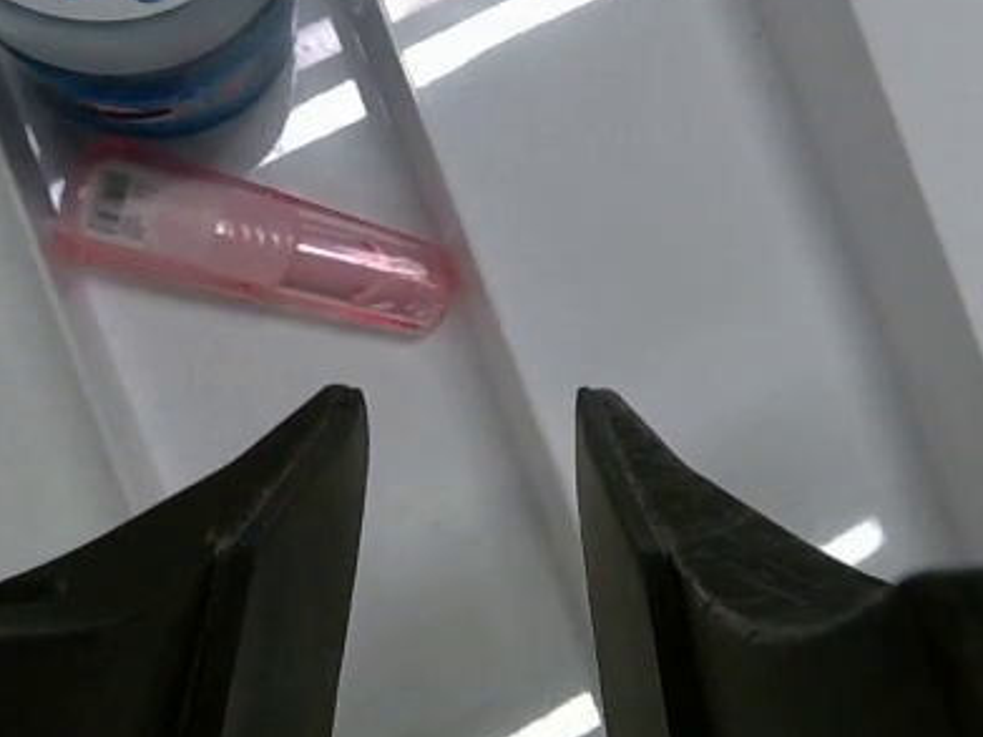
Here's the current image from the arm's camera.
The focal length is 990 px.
**Question:** Would someone who claims the pink tube lies left of the image centre be mistaken?
**Answer:** No.

**Question:** Would the right arm have the shorter reach to the white compartmented tray @ (755, 13), if arms stood at the photo's left and right edges?
**Answer:** Yes.

